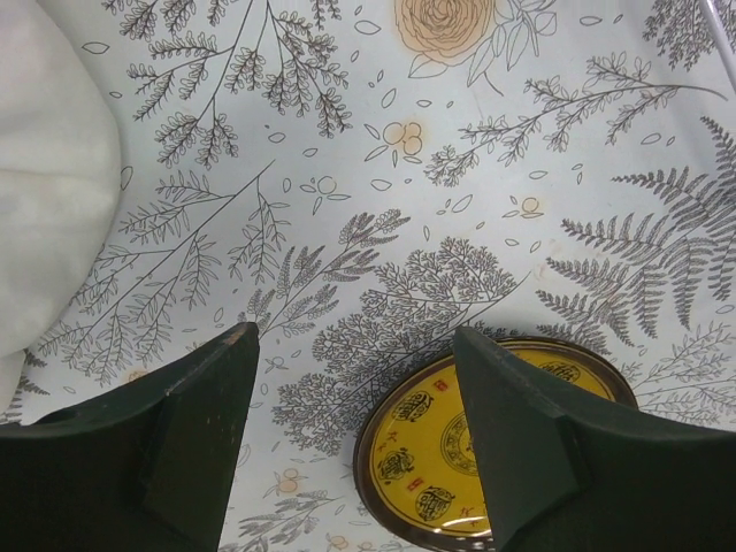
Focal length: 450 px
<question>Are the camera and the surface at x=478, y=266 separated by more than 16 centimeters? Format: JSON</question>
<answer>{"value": true}</answer>
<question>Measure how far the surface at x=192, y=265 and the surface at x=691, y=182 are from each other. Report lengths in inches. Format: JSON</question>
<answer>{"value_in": 9.4}</answer>
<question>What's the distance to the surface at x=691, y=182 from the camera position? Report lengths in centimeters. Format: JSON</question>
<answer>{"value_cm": 20.8}</answer>
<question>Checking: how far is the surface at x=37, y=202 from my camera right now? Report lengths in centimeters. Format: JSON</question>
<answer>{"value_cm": 17.8}</answer>
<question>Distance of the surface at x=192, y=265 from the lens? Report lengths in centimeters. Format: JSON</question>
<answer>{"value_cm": 21.5}</answer>
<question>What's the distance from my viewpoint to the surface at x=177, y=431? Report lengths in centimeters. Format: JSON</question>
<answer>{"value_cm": 8.6}</answer>
